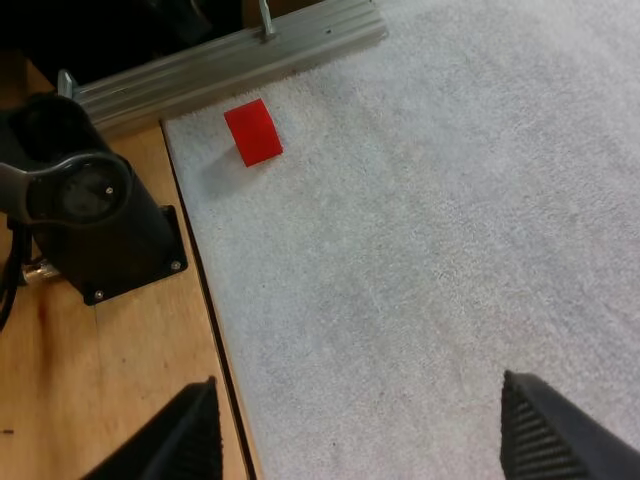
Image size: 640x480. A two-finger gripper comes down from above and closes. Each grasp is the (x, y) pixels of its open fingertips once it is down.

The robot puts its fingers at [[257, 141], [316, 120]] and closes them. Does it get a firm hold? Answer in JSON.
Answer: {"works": false, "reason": "finger_hits_object"}

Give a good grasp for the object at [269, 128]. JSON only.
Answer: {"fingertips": [[226, 151], [284, 128]]}

